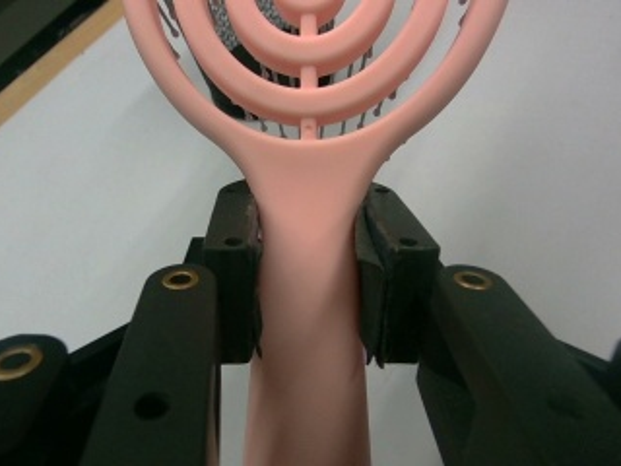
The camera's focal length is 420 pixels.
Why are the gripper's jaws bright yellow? The gripper's jaws are actually black, not yellow.
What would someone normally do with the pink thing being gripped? Brush or detangle hair
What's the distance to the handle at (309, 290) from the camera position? 3in
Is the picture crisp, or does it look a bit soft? It looks a bit soft and grainy, though the main shapes are still clear.
